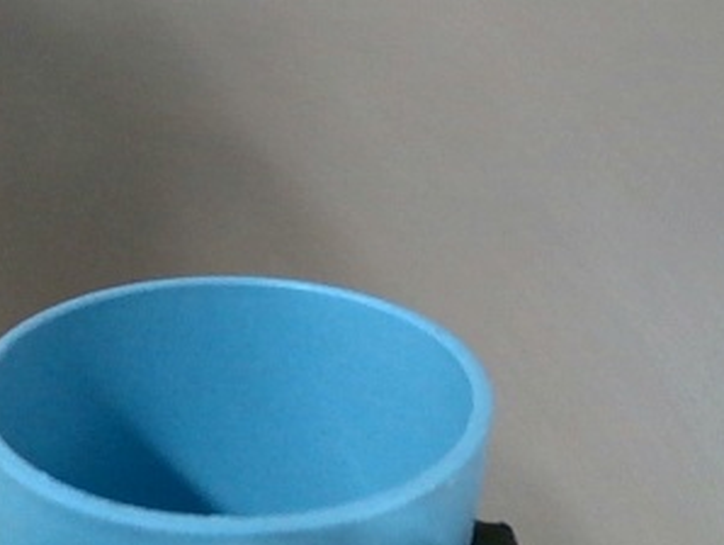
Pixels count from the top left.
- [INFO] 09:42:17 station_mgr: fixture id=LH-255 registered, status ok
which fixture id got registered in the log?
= The registered fixture id is LH-255.
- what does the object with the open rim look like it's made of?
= Probably plastic
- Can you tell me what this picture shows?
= A blue cup-like container seen from above its rim against a plain grey-brown surface, with a bit of something black at the bottom edge.
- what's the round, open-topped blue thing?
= It looks like a blue cup or a similar open container.
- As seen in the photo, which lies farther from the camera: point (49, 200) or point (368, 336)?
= point (49, 200)
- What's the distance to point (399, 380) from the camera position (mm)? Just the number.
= 162
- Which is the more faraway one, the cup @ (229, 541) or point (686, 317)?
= point (686, 317)
